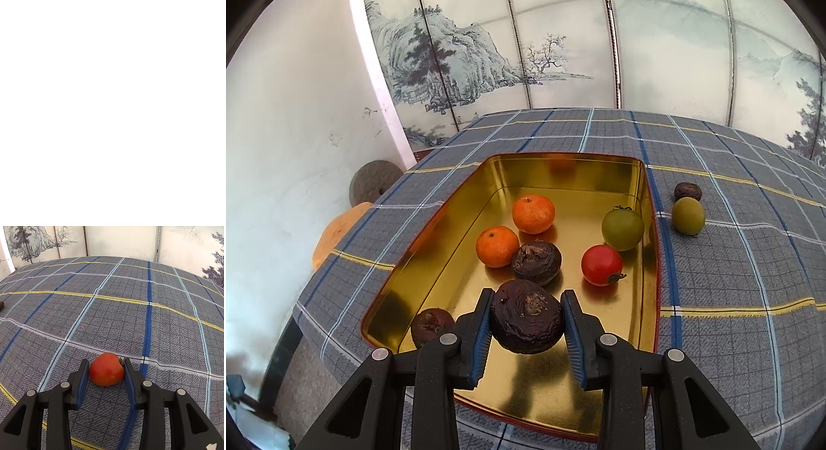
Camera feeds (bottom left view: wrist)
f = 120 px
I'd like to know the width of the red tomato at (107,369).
1.2 inches.
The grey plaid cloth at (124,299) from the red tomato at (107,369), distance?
5.8 inches.
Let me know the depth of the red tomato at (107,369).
3.9 inches.
